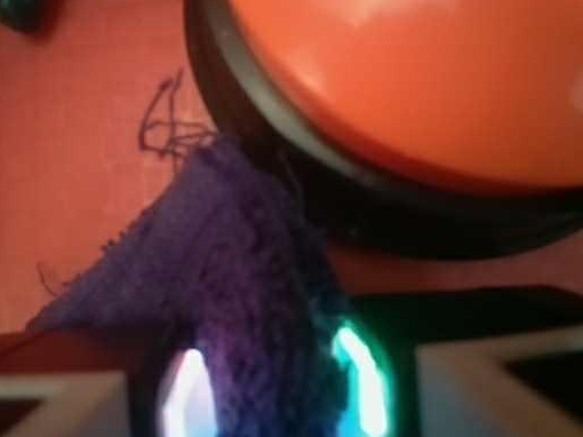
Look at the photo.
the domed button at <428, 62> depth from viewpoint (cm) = 4
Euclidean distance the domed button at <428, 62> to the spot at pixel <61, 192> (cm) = 7
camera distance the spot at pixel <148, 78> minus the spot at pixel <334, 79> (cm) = 3
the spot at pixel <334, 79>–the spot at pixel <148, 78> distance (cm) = 5
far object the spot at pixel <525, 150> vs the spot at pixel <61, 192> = spot at pixel <61, 192>
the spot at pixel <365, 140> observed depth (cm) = 4
